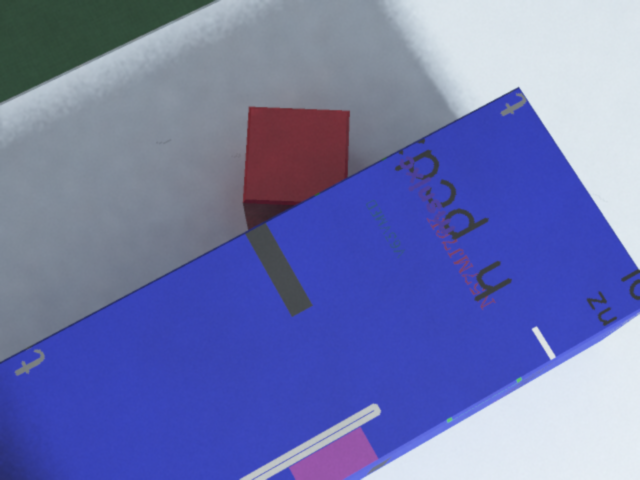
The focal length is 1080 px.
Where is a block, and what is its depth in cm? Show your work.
Location: (291, 157)
Edges: (245, 167), (347, 172)
Apparent size = sqrt((347 - 245)**2 + (172 - 167)**2) = 102 px
Physical size ~ 3.4 cm
Depth = focal length * physical size / apparent size = 1080 * 3.4 / 102 = 36.0 cm
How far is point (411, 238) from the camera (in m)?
0.319
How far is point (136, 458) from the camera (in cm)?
30.2
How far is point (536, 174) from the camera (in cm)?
32.5
